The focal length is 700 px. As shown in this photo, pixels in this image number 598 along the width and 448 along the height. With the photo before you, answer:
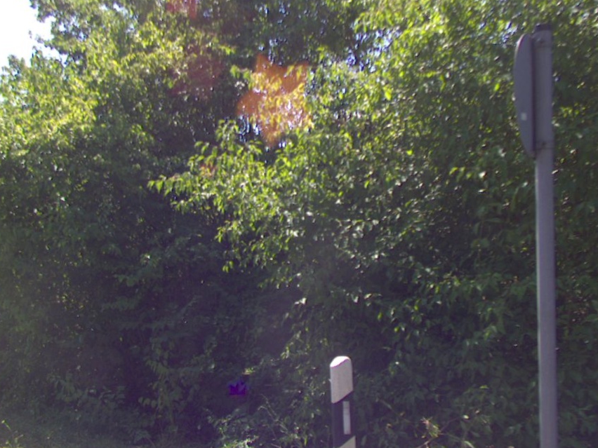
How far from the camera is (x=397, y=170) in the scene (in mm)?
5226

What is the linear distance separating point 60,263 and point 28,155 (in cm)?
123

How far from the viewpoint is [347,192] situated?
569 cm

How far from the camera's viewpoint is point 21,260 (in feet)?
25.2

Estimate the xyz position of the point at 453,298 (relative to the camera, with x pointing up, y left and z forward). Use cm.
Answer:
(-52, -109, 515)

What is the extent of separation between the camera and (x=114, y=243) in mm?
6952

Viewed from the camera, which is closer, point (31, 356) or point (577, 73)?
point (577, 73)

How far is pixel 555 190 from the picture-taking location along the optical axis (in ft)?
14.0

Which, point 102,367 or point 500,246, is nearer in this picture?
point 500,246

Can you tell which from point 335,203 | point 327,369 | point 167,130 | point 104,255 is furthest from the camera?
point 167,130

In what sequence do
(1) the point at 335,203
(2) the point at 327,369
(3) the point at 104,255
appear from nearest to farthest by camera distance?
(1) the point at 335,203
(2) the point at 327,369
(3) the point at 104,255

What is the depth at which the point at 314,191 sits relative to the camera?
5.63 meters

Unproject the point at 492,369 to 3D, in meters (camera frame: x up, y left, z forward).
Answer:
(-0.89, -1.20, 4.54)

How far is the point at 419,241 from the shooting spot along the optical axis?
5368mm

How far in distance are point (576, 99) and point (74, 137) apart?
4772mm

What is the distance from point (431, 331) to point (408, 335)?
1.00ft

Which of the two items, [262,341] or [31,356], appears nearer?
[262,341]

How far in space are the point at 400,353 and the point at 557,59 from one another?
2.59 meters

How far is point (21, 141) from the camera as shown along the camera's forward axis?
7845 millimetres

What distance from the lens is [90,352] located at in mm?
8463

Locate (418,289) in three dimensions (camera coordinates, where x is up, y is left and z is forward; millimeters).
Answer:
(-474, -873, 5308)

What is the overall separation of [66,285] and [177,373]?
71.3 inches

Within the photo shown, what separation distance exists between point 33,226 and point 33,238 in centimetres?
43
